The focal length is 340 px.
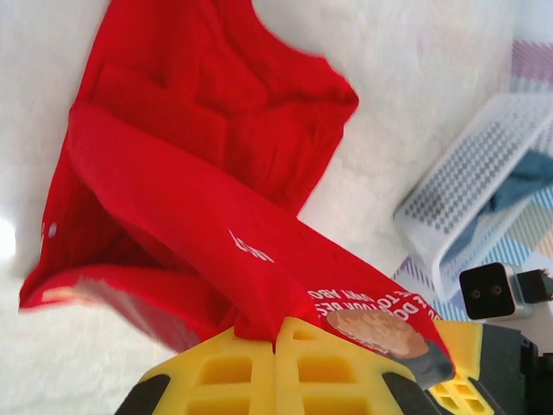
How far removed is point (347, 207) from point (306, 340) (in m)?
0.384

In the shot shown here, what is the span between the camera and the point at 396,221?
1.774 feet

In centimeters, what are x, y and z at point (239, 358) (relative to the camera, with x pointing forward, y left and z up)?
(7.0, 0.7, -3.1)

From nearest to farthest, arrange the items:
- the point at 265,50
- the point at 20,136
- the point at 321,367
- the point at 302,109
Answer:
the point at 321,367 < the point at 20,136 < the point at 265,50 < the point at 302,109

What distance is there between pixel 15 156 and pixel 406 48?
36.7 centimetres

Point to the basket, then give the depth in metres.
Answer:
[471, 181], 0.483 metres

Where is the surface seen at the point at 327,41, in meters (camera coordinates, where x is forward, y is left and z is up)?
(0.288, -0.047, 0.143)

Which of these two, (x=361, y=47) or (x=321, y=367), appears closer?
(x=321, y=367)

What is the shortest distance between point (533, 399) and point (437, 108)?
0.378m

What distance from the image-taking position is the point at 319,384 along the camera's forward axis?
0.197ft

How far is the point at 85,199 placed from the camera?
0.709 ft

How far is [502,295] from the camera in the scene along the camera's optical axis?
0.822 ft

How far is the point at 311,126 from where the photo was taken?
0.320m

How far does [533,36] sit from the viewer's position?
50.6 centimetres

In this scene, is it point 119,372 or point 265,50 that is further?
point 119,372

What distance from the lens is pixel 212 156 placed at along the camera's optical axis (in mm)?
260

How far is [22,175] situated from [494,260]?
0.772 m

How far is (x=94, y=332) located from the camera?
11.23 inches
